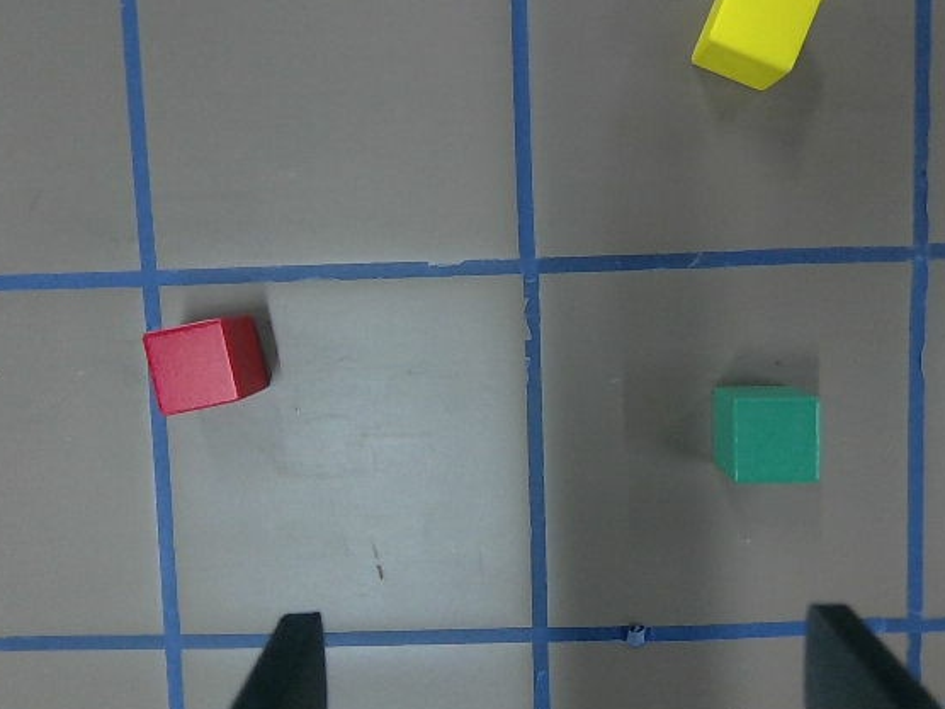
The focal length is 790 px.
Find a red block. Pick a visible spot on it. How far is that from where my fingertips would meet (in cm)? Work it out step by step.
Where the fingertips would meet: pixel (558, 626), depth ≈ 16.0 cm
Red block: pixel (208, 364), depth ≈ 45.0 cm
Forward = object depth − fingertip depth = 45.0 − 16.0 = 29.0 cm
Right of the fingertips ≈ -17.7 cm
Down from the fingertips ≈ -4.5 cm
Total distance = √(forward² + right² + down²) = √(29.0² + (-17.7)² + (-4.5)²) = 34.3 cm
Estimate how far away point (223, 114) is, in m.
0.490
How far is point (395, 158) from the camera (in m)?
0.489
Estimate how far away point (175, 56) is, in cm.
48.7
